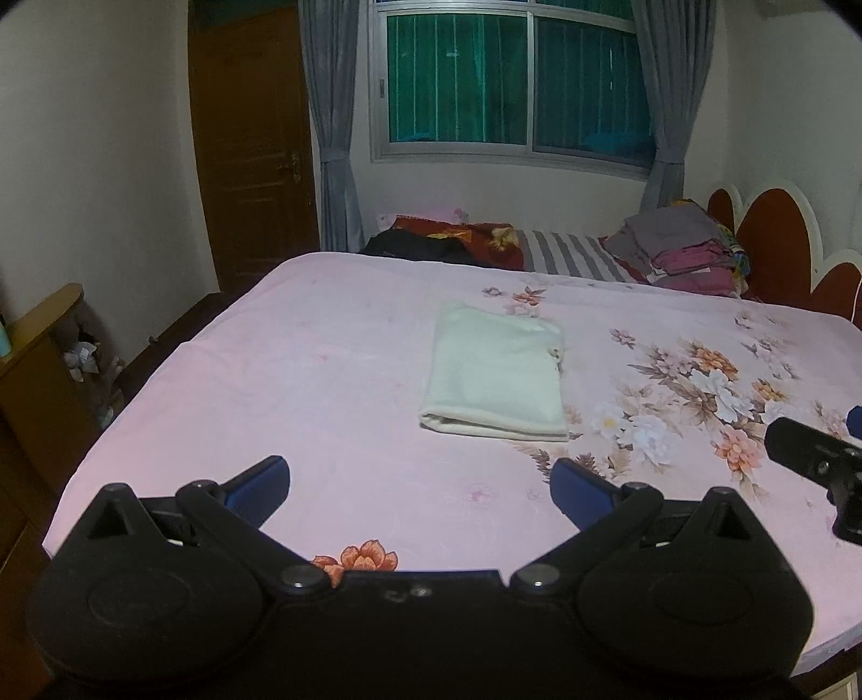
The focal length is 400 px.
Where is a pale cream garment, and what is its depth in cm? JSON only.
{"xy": [499, 375], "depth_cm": 55.7}
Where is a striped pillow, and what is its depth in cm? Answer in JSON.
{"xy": [571, 253], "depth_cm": 183.2}
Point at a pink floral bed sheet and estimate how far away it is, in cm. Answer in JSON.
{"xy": [324, 377], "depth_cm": 55.7}
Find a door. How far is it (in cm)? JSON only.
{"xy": [254, 140], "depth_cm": 198.4}
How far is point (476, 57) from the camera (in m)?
1.710
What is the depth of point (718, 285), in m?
1.388
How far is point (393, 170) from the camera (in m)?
2.074
